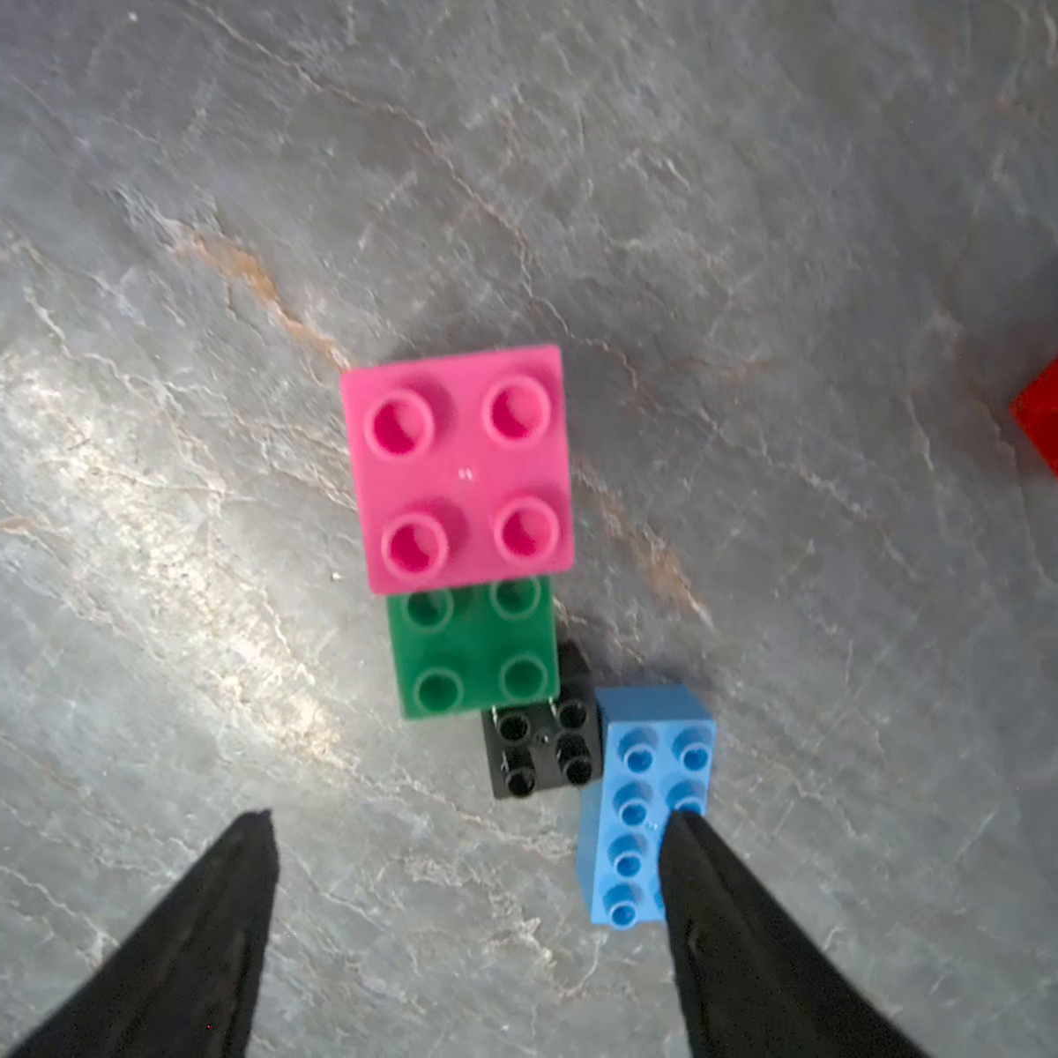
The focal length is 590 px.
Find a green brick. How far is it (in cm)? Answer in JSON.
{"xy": [473, 637], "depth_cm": 10.9}
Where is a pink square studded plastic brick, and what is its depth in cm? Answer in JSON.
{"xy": [455, 424], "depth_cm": 8.3}
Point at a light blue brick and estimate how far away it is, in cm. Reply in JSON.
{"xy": [661, 729], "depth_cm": 16.6}
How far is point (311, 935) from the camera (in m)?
0.193
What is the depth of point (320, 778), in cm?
18.0
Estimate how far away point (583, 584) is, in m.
0.174
